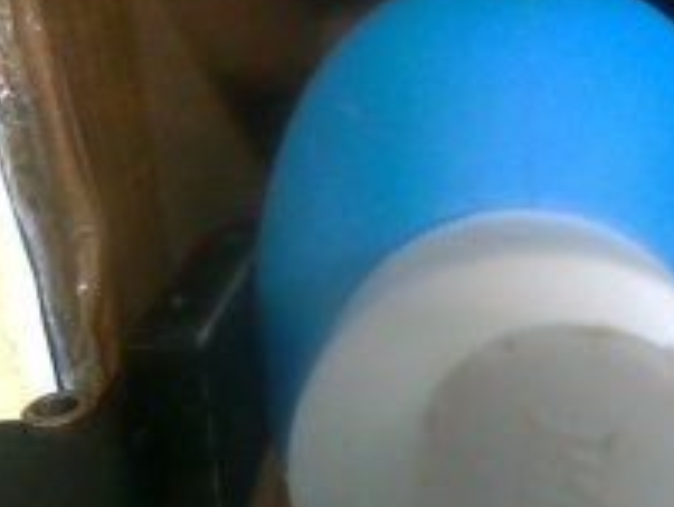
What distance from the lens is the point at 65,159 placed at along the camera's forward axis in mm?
70

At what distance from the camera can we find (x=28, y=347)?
0.993 ft

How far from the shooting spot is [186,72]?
9.8cm

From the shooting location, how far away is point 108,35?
0.077 metres

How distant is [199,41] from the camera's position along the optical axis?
4.09 inches

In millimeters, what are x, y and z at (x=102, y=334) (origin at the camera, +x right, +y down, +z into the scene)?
(-22, 8, 72)

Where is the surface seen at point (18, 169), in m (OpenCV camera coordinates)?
(-0.029, -0.008, 0.070)

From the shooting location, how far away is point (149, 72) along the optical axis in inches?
3.40

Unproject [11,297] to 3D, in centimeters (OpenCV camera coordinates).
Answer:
(-12.6, 1.7, 29.8)

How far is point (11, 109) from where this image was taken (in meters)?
0.074

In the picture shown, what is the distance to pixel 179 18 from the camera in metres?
0.105

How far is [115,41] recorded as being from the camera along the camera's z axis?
7.9 centimetres
